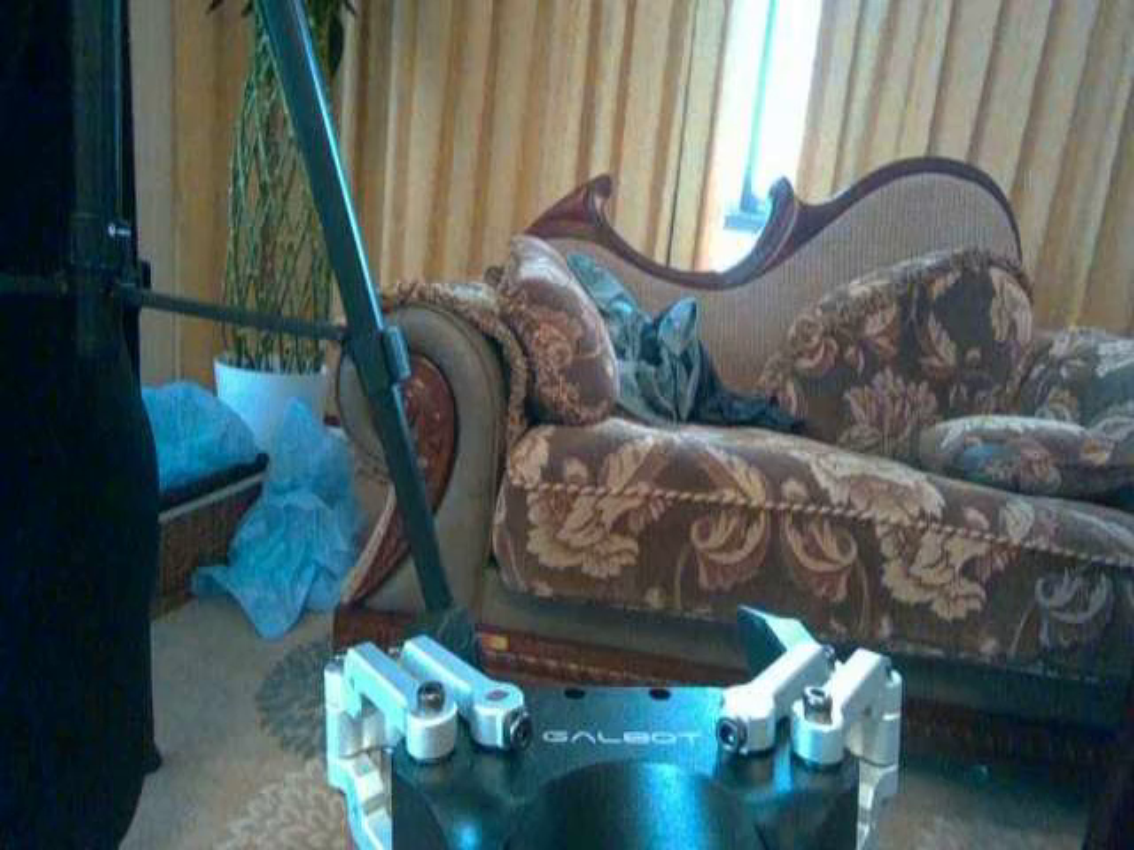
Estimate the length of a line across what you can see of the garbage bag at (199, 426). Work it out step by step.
Physical size ≈ 23.3 cm
Edge pixels: (191, 382), (209, 473)
Apparent size = √((209 − 191)² + (473 − 382)²) = 93 px
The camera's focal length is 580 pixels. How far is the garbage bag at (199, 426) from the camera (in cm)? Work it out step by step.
Distance = focal length × physical size / apparent size = 580 × 23.3 / 93 = 145.3 cm
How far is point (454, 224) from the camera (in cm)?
246.3
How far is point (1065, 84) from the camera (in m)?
2.400
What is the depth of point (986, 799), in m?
1.172
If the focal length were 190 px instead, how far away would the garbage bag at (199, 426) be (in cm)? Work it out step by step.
Distance = focal length × physical size / apparent size = 190 × 23.3 / 93 = 47.6 cm
